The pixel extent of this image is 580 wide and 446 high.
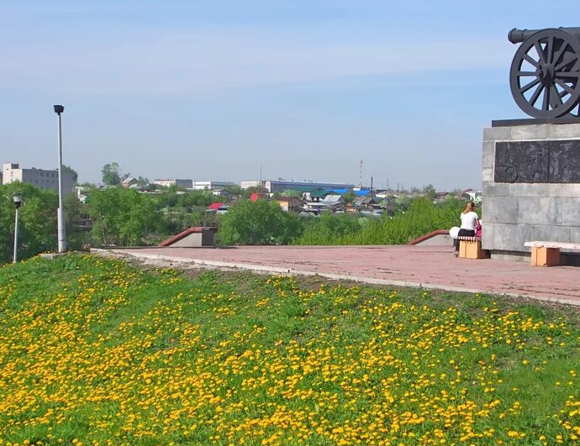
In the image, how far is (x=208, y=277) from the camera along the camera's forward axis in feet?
51.9

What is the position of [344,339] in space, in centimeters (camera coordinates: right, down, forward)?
(63, 135, 1085)

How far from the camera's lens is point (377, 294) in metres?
13.0

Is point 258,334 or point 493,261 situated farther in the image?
point 493,261

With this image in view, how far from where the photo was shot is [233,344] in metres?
11.4

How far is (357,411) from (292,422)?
594 mm

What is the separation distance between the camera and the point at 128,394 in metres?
10.1

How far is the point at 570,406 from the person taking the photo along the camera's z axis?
25.1 feet

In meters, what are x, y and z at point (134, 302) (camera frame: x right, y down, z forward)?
(-2.51, 1.28, 15.26)

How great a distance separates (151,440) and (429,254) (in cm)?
1424

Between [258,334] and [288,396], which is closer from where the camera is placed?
[288,396]

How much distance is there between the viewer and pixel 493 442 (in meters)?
7.07

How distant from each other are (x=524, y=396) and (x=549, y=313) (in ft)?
10.2

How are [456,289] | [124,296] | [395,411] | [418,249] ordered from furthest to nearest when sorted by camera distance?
1. [418,249]
2. [124,296]
3. [456,289]
4. [395,411]

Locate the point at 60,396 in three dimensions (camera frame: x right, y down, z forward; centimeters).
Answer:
(-249, 189, 1042)

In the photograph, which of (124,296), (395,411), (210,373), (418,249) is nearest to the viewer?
(395,411)

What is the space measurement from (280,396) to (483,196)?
10.8 m

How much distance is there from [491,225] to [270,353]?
931cm

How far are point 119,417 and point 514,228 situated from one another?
11.3m

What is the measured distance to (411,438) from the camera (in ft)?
24.1

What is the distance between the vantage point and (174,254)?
20109 mm

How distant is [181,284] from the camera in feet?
51.5

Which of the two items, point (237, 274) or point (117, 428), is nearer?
point (117, 428)
